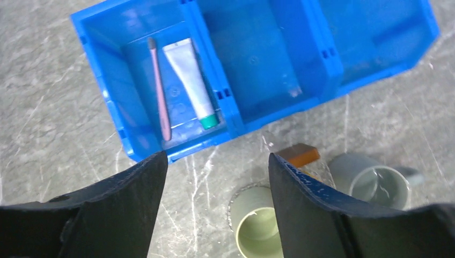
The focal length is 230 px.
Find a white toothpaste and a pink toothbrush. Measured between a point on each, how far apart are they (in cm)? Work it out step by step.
White toothpaste: at (179, 51), depth ≈ 40.0 cm
Pink toothbrush: at (164, 123), depth ≈ 41.2 cm
Difference across the image ≈ 12.8 cm
Depth difference = 41.2 - 40.0 = 1.2 cm
Straight-line distance = √(difference across the image² + depth difference²) = √(12.8² + 1.2²) = 12.9 cm
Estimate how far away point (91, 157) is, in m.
0.425
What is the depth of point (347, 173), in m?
0.364
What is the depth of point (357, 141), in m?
0.429
